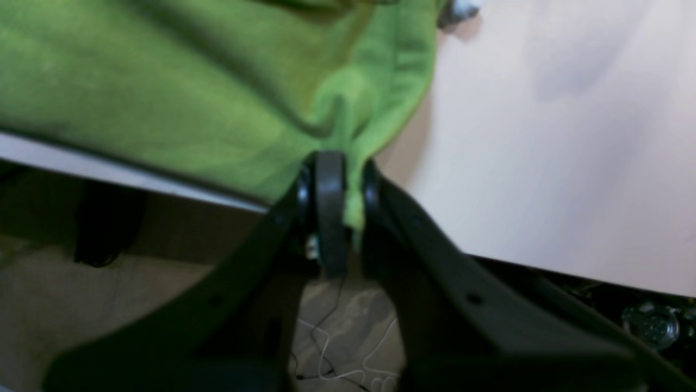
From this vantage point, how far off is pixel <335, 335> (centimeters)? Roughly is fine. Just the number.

115

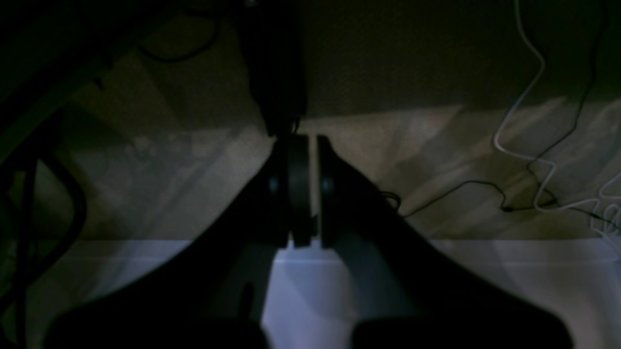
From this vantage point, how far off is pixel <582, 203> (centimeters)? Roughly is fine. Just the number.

89

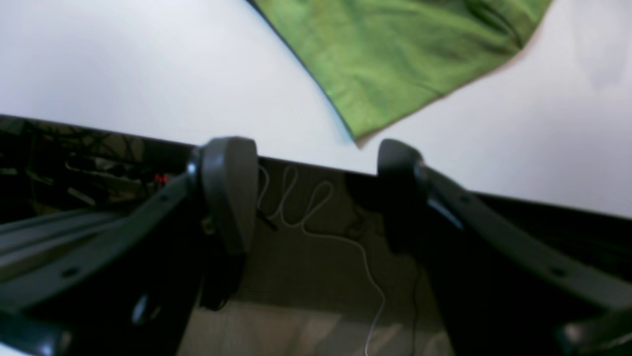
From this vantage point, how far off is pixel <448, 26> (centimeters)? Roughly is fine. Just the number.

17

